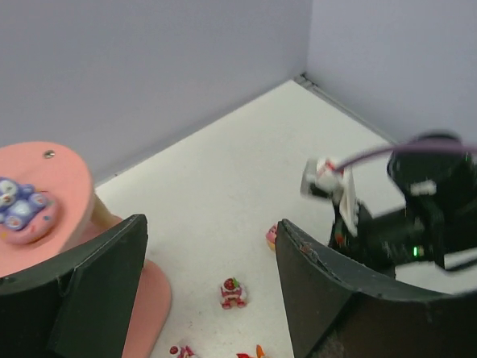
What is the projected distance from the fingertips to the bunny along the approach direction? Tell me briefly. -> 3.6 inches forward.
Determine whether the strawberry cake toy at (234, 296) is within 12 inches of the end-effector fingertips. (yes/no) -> No.
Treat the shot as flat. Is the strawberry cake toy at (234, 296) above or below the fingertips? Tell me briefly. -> In the shot, the strawberry cake toy at (234, 296) is below the fingertips.
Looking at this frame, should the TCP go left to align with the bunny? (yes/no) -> Yes.
